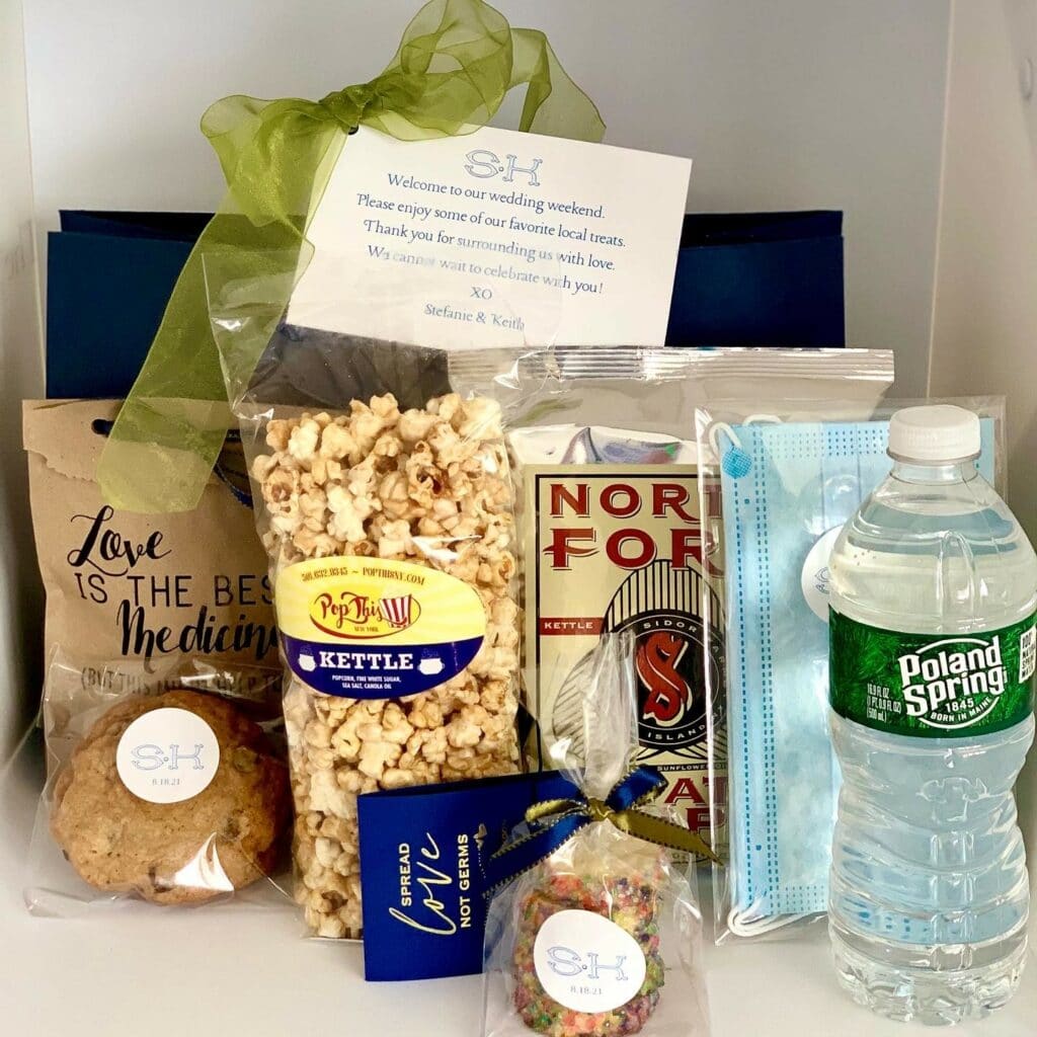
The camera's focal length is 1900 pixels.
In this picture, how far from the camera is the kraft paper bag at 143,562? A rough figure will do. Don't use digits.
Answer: seven hundred ten millimetres
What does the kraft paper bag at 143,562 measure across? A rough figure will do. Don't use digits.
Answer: one hundred thirty-seven millimetres
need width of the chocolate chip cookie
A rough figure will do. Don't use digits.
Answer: eighty-four millimetres
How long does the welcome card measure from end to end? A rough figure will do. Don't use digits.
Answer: one hundred thirty-two millimetres
